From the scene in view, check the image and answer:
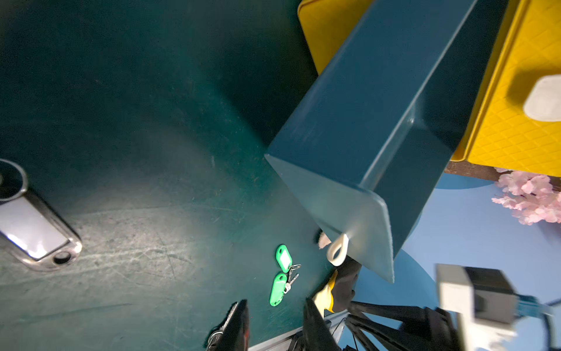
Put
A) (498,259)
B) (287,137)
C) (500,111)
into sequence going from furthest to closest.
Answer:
(498,259), (500,111), (287,137)

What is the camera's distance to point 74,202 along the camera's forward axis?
0.108 m

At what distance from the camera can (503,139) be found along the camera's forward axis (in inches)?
7.02

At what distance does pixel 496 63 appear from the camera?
145 mm

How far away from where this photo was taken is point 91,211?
0.114 m

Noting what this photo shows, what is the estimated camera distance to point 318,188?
106 millimetres

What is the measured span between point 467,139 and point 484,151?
0.018m

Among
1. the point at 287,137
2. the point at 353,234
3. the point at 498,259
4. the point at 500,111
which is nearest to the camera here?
the point at 287,137

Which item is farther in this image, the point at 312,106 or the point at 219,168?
the point at 219,168

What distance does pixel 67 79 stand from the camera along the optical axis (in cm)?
9.5

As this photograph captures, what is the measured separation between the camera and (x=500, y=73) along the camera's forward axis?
0.148 m

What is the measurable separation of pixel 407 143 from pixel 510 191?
380 millimetres

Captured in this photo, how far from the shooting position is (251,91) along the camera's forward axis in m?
0.169

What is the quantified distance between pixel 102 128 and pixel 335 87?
129 millimetres

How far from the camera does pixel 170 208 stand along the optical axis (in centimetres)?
14.7

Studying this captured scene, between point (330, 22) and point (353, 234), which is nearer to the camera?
point (353, 234)

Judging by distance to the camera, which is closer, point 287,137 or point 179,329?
point 287,137

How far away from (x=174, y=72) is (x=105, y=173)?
7.1cm

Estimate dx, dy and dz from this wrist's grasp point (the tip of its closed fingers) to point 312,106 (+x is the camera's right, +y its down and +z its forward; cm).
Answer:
(1.9, -9.1, 1.2)

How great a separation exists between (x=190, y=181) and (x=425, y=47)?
0.161 meters

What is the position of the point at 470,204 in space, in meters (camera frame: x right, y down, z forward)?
(0.573, 0.050, 0.583)

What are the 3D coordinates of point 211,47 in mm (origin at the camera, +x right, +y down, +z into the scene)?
(-46, -90, 137)

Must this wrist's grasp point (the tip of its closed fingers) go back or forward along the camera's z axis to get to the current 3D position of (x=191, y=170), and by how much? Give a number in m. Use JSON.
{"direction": "forward", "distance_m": 0.055}

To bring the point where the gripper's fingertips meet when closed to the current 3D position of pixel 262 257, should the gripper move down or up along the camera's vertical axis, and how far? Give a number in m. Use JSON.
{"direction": "down", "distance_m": 0.033}

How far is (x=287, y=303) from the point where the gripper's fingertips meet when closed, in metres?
0.268

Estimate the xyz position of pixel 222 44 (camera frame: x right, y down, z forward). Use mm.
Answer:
(-40, -96, 142)

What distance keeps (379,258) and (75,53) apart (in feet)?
0.686
